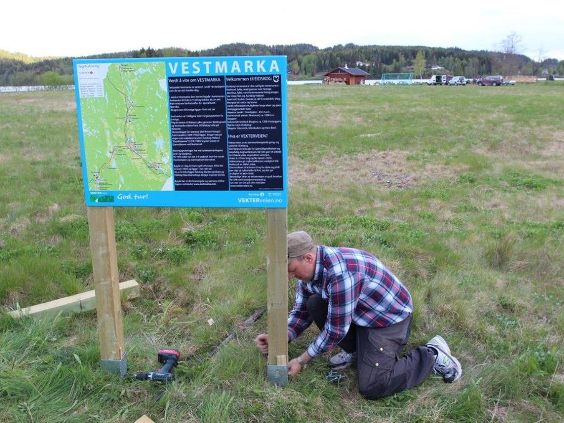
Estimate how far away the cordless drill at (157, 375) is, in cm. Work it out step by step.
Edges: (134, 375), (174, 375)
True span ≈ 29.5 cm
Span in pixels = 174 - 134 = 40 px
Focal length ≈ 470 px
Distance = focal length · true span / span in pixels = 470 · 29.5 / 40 = 346.6 cm
